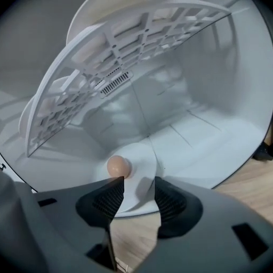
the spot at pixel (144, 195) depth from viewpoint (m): 0.103
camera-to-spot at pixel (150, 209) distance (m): 0.088
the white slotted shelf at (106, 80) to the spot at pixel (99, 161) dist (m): 0.229
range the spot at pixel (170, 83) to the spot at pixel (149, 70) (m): 0.067
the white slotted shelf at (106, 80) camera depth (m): 0.138
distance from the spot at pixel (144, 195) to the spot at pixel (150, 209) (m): 0.022
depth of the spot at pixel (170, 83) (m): 0.184
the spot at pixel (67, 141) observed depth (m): 0.176
